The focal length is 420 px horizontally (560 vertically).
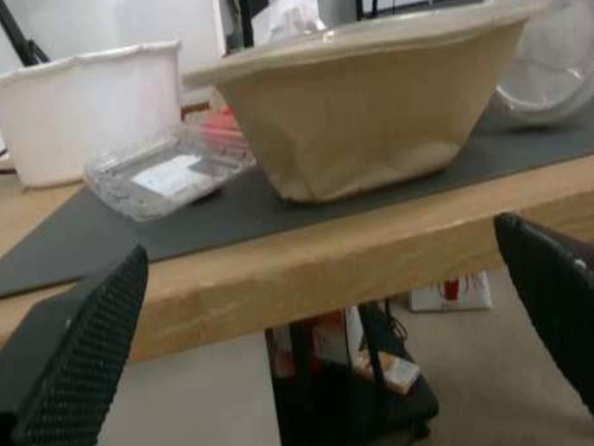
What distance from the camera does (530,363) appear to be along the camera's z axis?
1296 mm

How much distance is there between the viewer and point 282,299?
0.178m

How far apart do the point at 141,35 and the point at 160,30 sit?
0.116 ft

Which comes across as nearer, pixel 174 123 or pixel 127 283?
pixel 127 283

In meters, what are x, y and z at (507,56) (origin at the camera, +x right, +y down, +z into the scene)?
(0.104, -0.061, 0.208)

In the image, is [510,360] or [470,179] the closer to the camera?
[470,179]

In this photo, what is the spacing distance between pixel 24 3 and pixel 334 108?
2.478 ft

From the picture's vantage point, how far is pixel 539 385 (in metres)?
1.218

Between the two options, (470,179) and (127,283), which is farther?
(470,179)

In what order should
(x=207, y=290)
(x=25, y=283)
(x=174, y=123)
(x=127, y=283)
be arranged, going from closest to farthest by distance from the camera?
1. (x=127, y=283)
2. (x=207, y=290)
3. (x=25, y=283)
4. (x=174, y=123)

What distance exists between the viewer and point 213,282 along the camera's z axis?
172mm

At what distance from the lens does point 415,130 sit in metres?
0.213

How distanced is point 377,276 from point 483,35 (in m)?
0.095

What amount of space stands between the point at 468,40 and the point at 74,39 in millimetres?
745

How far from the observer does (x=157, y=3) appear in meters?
0.703

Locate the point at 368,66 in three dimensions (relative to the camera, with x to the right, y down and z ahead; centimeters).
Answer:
(3.1, -5.1, 18.2)

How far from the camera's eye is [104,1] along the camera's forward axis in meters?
0.726

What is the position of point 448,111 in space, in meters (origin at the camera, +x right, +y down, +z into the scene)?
(0.076, -0.041, 0.212)

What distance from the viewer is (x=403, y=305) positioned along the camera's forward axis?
5.458 feet

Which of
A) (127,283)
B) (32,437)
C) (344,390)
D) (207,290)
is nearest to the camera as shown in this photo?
(32,437)

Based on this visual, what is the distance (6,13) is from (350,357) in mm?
998

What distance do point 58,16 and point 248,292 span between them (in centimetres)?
73.9

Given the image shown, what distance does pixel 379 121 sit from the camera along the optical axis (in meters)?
0.203
